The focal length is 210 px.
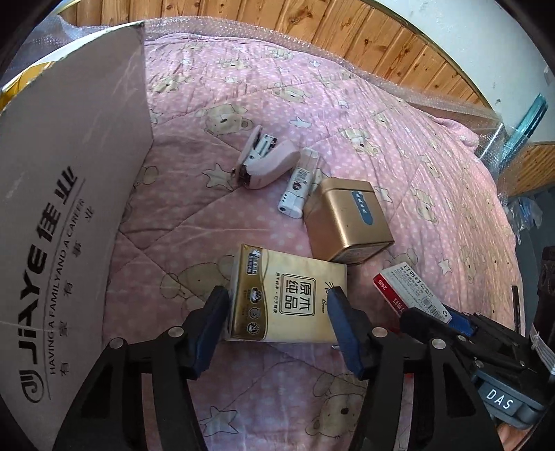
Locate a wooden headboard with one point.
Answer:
[347, 38]

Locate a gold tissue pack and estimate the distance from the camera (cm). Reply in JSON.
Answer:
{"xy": [288, 295], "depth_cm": 11.6}

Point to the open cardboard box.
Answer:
(69, 208)

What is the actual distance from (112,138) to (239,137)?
126mm

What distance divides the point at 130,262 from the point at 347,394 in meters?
0.184

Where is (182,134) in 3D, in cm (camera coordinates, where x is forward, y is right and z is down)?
(17.8, -9.3, -9.8)

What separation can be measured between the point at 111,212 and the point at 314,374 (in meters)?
0.177

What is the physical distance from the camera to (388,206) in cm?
21.3

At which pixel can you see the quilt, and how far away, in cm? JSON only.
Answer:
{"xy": [434, 156], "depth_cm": 33.8}

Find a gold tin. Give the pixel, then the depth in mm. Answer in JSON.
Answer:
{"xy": [347, 222], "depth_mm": 128}

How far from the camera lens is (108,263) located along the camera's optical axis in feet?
0.366

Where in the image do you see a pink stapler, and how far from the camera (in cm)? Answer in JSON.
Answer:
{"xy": [265, 161], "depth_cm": 16.3}

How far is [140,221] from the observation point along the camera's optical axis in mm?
135

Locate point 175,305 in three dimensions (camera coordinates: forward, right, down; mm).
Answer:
(120, -65, 45)

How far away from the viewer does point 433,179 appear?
0.934ft

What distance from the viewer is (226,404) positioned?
0.330ft

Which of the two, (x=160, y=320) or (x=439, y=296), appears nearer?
(x=160, y=320)

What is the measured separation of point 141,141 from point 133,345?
6.03 inches

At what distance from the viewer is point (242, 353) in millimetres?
119

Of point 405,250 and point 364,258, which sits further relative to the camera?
point 405,250

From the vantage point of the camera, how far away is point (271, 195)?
0.575 ft

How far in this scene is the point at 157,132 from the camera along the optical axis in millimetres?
173

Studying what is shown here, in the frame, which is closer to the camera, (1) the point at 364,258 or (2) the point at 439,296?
(1) the point at 364,258
